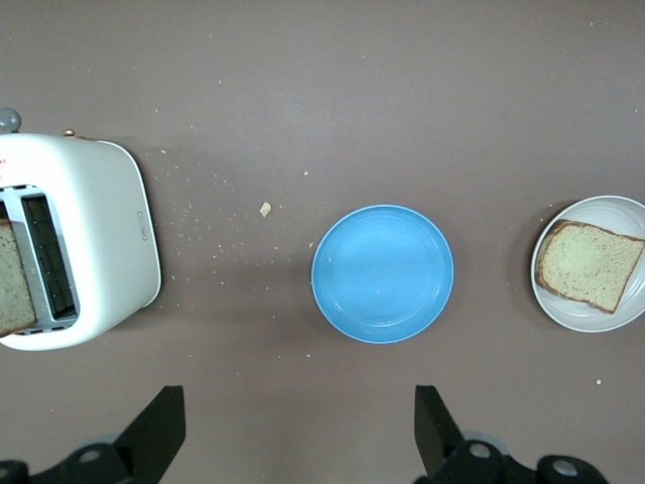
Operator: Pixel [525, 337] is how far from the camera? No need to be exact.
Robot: 59 centimetres.
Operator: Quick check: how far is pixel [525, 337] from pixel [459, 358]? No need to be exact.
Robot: 11 centimetres.
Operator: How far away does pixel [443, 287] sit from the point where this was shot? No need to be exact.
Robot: 55 centimetres.
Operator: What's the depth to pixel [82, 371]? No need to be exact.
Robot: 58 centimetres.
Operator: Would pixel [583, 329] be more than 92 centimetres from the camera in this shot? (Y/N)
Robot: N.
